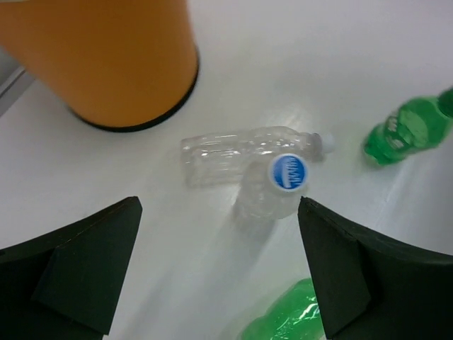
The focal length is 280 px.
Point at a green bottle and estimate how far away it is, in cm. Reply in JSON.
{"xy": [419, 125], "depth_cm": 31.5}
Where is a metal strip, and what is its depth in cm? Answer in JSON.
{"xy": [21, 79], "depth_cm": 46.0}
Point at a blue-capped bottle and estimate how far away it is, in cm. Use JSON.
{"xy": [274, 180], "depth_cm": 19.7}
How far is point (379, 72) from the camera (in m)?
0.453
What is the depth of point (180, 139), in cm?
42.5
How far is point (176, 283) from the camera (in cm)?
37.1
